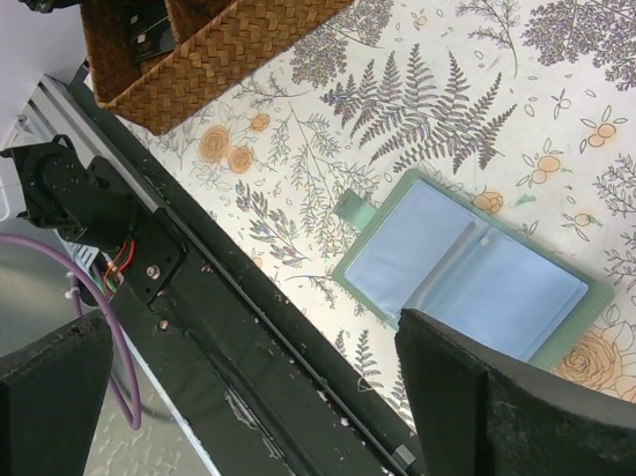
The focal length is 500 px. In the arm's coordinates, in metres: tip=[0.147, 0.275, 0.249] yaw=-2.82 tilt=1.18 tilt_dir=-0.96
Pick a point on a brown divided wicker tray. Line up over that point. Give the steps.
Brown divided wicker tray: at (239, 21)
Spot straight below the gripper: (458, 345)
Gap right in the picture: about -0.134 m
Gap up in the picture: about 0.270 m
Picture right, in the arm's axes = (cos(yaw), sin(yaw)) = (cos(-2.82), sin(-2.82)) = (-0.949, -0.316)
Picture up, in the arm's axes = (-sin(yaw), cos(yaw)) = (0.316, -0.949)
Move = gap right * picture right + gap up * picture up = -0.134 * (-0.949, -0.316) + 0.270 * (0.316, -0.949) = (0.212, -0.214) m
New position = tip + move = (0.147, 0.275) + (0.212, -0.214) = (0.359, 0.061) m
Distance to move = sqrt(0.212^2 + (-0.214)^2) = 0.301 m
Lined up before the move (within 0.02 m)? 0.301 >= 0.02, so no
